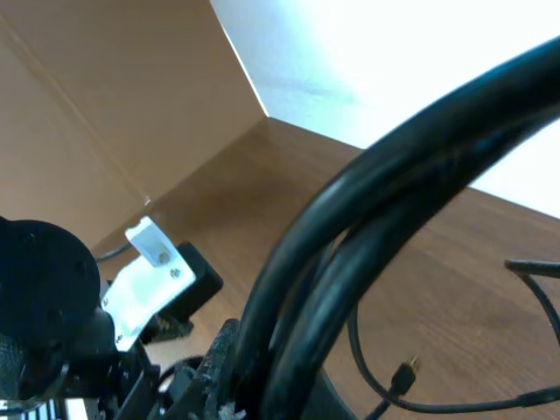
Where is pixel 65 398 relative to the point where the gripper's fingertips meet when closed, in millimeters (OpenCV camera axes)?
(-122, 77, 122)

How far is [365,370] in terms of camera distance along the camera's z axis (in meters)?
0.480

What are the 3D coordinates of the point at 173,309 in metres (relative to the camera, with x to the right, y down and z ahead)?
(-0.073, 0.068, 0.254)

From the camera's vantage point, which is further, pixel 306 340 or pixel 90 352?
pixel 90 352

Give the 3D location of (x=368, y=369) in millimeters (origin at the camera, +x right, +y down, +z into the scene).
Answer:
(110, 199, 479)

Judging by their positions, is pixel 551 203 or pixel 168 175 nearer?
pixel 551 203

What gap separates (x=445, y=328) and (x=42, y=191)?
0.870m

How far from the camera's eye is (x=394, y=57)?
1.922 feet

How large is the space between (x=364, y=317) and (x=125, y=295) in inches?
14.68

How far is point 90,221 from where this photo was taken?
3.088 ft

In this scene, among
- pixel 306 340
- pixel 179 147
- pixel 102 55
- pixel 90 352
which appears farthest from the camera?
pixel 179 147

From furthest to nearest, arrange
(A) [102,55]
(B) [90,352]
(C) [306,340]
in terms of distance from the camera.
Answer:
(A) [102,55] → (B) [90,352] → (C) [306,340]

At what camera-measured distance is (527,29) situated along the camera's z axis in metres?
0.413

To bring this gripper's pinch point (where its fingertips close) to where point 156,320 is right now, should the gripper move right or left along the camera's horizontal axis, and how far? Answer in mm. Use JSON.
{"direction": "left", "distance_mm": 79}

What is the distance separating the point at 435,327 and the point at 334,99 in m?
0.487

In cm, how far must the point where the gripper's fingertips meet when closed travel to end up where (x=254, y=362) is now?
2.6

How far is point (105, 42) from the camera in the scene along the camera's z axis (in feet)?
2.672

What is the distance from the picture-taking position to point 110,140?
0.895 m

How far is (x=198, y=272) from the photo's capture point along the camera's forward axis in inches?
9.81

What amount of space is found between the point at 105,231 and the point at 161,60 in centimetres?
45.7

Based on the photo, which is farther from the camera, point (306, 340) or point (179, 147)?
point (179, 147)

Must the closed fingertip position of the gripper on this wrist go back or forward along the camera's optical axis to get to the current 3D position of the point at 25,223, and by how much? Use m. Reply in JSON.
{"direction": "forward", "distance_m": 0.068}

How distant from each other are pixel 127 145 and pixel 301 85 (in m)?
0.447

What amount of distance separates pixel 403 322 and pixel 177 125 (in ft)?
2.387

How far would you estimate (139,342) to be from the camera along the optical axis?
246mm

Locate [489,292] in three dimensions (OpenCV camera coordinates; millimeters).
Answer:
(268, 105, 495)

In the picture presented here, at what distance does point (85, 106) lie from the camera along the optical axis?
840mm
